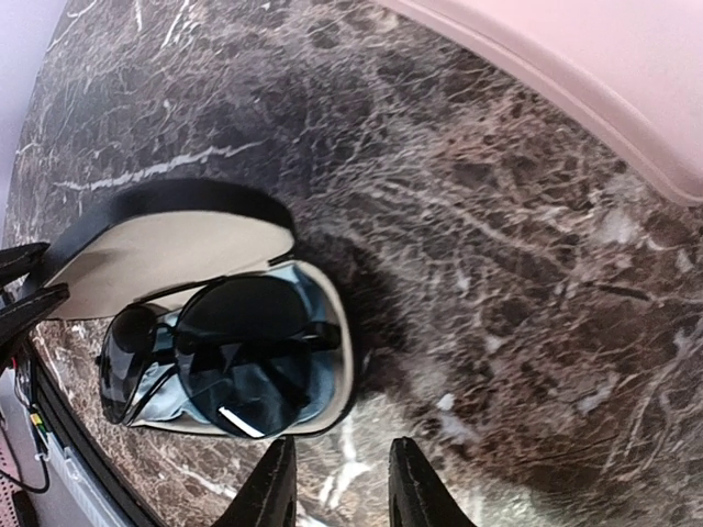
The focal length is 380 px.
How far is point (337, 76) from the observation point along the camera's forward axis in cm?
13.5

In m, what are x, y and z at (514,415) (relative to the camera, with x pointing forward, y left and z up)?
(0.102, -0.054, -0.047)

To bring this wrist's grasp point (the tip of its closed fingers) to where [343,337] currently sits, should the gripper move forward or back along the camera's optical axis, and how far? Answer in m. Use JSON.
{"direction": "forward", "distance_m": 0.019}

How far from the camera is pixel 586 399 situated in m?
0.092

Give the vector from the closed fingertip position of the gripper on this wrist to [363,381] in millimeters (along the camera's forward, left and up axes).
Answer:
(34, -7, 11)

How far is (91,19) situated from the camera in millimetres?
288

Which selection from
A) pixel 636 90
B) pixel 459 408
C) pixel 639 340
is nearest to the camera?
pixel 636 90

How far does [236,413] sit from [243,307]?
0.036 metres

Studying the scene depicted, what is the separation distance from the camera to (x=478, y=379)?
0.356ft

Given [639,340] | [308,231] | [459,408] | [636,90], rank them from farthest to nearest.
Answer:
[308,231]
[459,408]
[639,340]
[636,90]

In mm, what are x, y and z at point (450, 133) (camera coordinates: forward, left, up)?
(114, -36, 43)

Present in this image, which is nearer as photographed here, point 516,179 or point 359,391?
point 516,179

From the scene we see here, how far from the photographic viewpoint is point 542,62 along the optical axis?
0.079 metres

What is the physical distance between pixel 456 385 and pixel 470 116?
0.087 m

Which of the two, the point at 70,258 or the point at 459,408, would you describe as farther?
the point at 459,408

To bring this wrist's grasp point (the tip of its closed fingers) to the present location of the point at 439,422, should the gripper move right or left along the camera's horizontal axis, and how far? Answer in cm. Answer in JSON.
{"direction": "right", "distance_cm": 3.2}

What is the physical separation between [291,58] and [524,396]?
0.519ft

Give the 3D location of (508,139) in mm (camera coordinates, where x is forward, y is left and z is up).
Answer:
(105, -52, 39)

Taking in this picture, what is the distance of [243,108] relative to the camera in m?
0.159

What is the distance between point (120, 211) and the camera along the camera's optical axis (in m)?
0.078

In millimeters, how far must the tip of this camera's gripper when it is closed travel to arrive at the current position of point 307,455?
53

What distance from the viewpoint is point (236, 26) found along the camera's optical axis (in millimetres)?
165

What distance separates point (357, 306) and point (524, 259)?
58mm

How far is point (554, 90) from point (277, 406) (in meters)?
0.127

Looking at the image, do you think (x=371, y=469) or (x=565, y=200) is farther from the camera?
(x=371, y=469)

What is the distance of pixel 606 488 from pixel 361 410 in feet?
0.297

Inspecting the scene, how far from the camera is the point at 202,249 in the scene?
0.382 ft
